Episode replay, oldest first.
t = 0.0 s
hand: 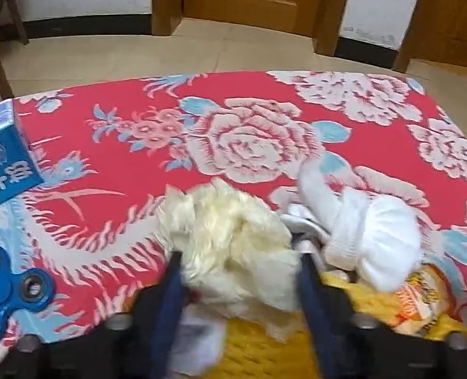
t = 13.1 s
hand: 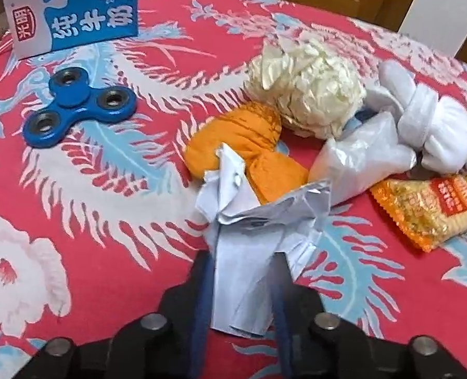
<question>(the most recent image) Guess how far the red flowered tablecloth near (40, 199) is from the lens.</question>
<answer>14.2 centimetres</answer>
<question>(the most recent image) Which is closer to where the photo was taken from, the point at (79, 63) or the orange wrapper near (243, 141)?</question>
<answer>the orange wrapper near (243, 141)</answer>
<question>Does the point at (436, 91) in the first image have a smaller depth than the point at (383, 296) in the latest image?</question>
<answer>no</answer>
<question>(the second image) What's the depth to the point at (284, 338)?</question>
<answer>7.9 centimetres</answer>
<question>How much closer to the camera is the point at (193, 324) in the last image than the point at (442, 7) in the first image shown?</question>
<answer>133.5 centimetres</answer>
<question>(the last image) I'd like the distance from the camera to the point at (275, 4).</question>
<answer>32.1 centimetres</answer>
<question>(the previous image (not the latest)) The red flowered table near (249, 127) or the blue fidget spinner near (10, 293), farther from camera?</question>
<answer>the red flowered table</answer>
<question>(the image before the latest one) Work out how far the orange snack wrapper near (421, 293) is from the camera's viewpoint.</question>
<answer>16.3 centimetres</answer>
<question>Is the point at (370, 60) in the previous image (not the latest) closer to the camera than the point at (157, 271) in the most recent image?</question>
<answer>no</answer>
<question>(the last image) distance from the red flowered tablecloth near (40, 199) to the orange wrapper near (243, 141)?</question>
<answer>10.8 centimetres</answer>
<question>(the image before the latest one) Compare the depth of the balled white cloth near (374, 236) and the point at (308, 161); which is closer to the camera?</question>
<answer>the balled white cloth near (374, 236)</answer>
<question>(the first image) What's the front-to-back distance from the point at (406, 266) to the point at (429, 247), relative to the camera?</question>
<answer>5.9 centimetres</answer>
